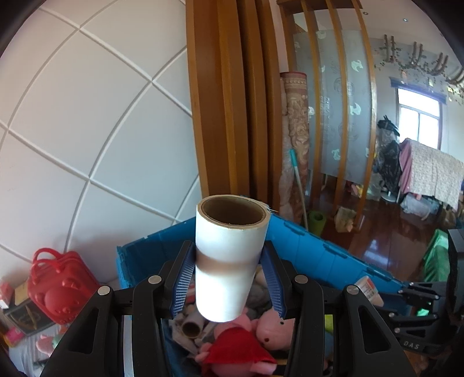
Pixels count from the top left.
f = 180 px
The width across the upright white cardboard tube works out to 4cm.
Comparing the blue crate and the upright white cardboard tube, the more distant object is the blue crate.
